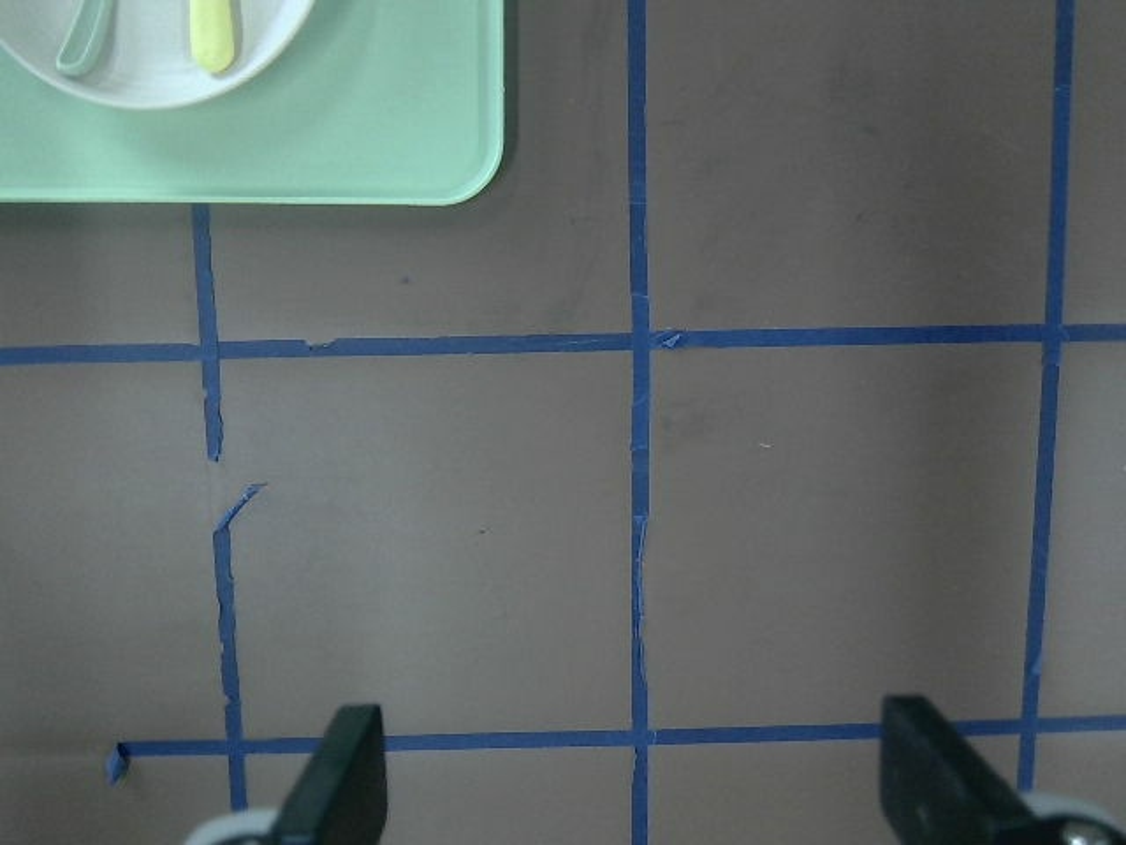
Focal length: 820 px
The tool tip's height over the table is 31.4 cm.
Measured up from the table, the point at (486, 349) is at 0.0 cm.
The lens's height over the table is 46.6 cm.
